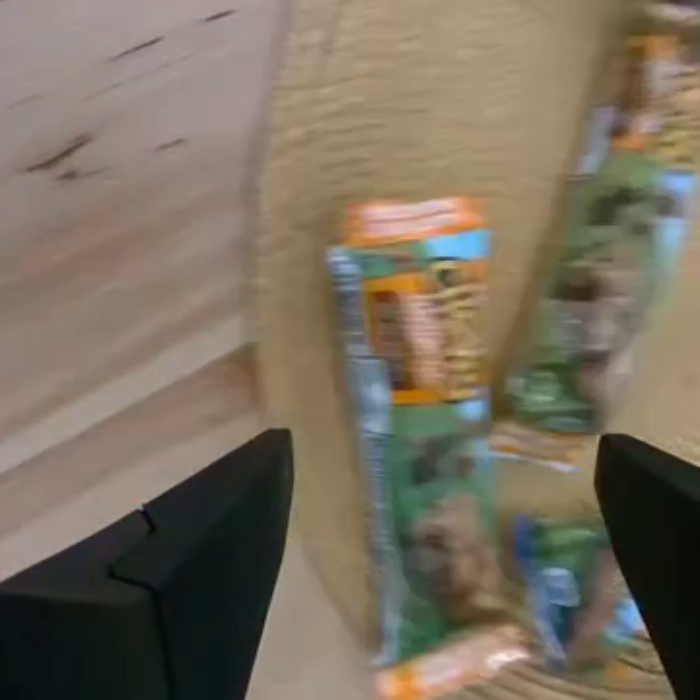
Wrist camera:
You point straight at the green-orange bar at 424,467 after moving 4 mm left and 28 mm down.
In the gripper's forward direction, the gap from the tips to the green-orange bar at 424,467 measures 48 mm.
